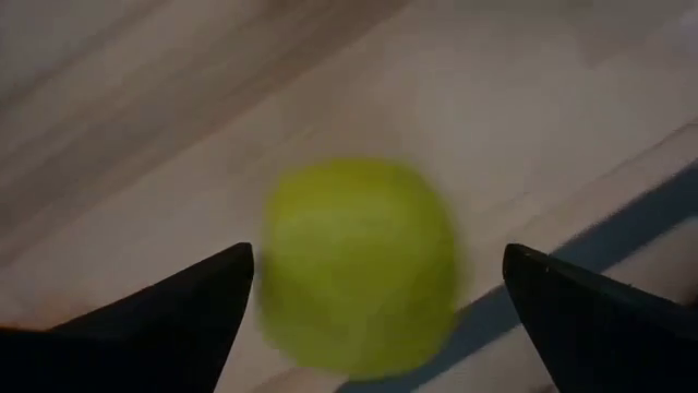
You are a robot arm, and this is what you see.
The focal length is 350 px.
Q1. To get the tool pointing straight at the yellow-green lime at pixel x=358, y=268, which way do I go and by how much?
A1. It needs 0.3 inches to the left and 0.2 inches down.

